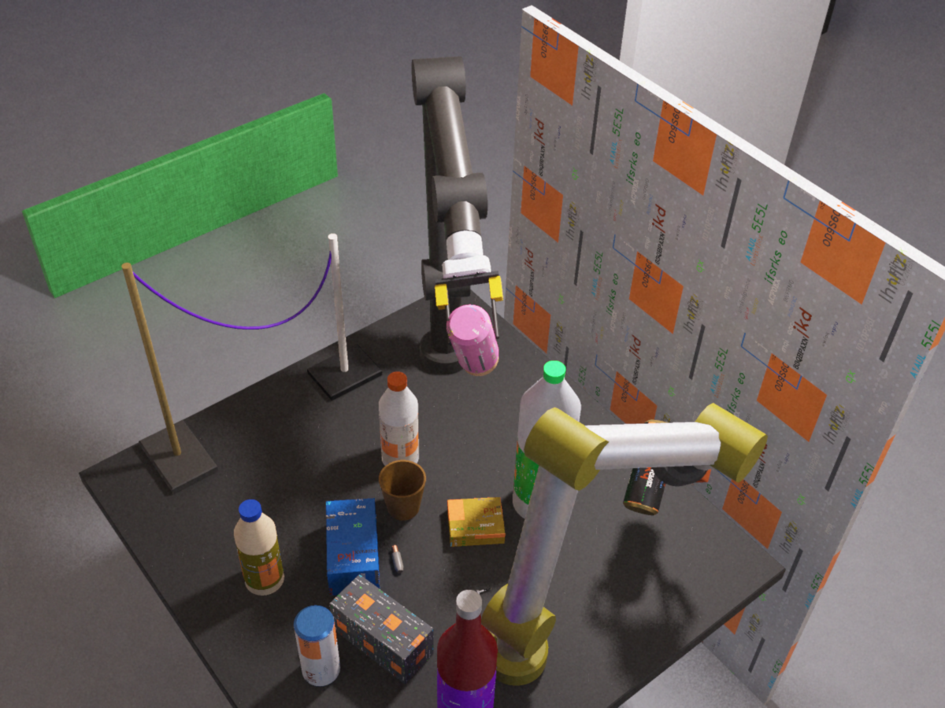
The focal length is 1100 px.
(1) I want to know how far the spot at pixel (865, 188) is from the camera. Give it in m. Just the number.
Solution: 3.34
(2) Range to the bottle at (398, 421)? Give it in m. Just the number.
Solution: 1.71
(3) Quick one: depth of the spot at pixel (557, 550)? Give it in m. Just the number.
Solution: 1.39
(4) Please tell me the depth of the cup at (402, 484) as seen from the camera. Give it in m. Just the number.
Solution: 1.75
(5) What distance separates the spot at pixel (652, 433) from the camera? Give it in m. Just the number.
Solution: 1.32
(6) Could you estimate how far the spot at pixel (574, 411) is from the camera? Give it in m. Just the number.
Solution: 1.58
